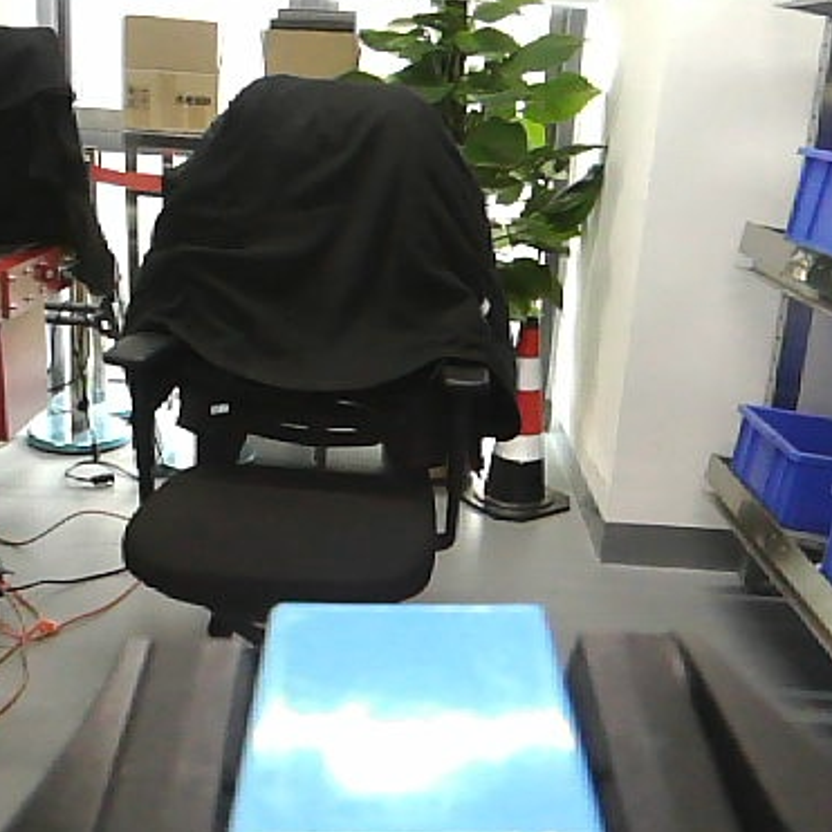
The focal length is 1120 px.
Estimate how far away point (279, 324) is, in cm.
196.2
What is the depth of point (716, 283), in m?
2.482
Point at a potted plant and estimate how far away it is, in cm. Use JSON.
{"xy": [474, 70], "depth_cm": 288.0}
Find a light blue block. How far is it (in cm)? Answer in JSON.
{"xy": [418, 754], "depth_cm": 8.7}
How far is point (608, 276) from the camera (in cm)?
275.6
